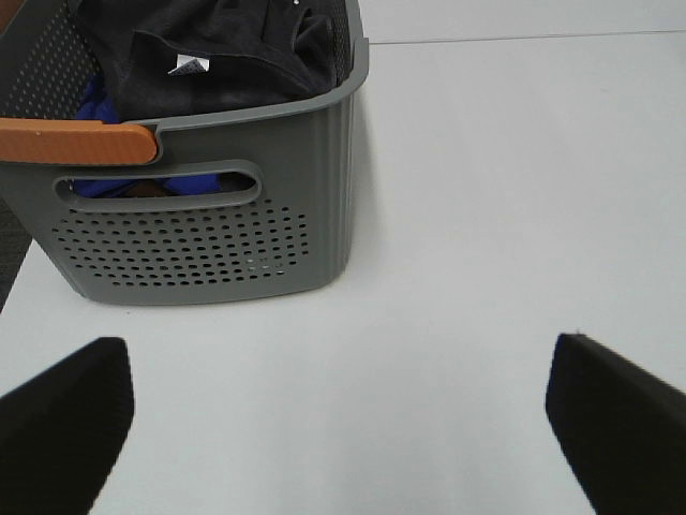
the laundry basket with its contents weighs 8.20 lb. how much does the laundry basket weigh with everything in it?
it weighs 8.20 lb with its contents.
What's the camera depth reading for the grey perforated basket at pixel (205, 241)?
363 millimeters
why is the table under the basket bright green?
the table isn't green, it's white.
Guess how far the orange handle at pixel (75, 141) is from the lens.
278 millimeters
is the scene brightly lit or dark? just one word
bright
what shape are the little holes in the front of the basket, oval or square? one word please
oval
